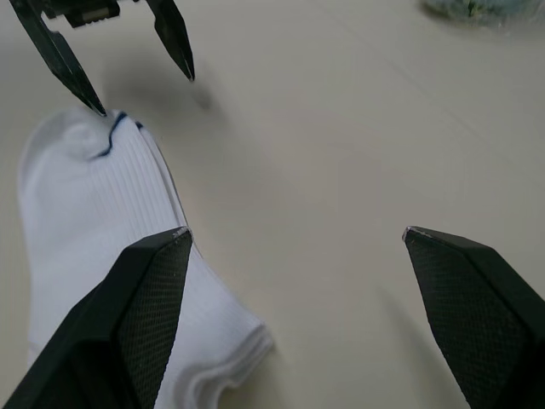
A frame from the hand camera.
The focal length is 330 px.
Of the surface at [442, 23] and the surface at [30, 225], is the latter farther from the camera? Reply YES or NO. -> NO
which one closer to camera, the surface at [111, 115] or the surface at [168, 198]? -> surface at [168, 198]
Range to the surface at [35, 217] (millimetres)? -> 183
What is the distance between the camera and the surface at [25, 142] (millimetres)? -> 219
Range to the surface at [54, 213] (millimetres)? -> 183
